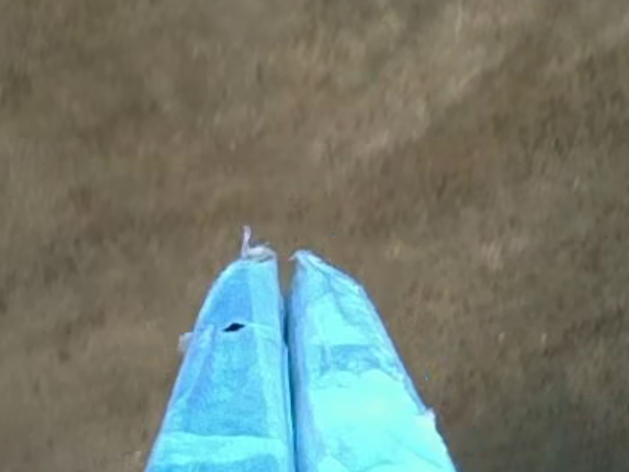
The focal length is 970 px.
How far off is point (267, 212) from whoever took this picture? Give it in cm. No need to be exact.
53
Depth of point (537, 57) from the viewer? Give it in cm. No need to be exact.
53
How far from the camera would you say point (149, 150) is? Give it in cm. No need to be exact.
51
Camera-to-point (33, 85) range? Give it in cm. No need to be exact.
50
Say the depth of point (564, 89). Give it in cm. No need to be exact.
54
What's the distance to point (595, 11) from the camera position? Give it in cm. No need to be exact.
53
Camera distance of point (172, 288)? Give it in cm. No need to be exact.
53
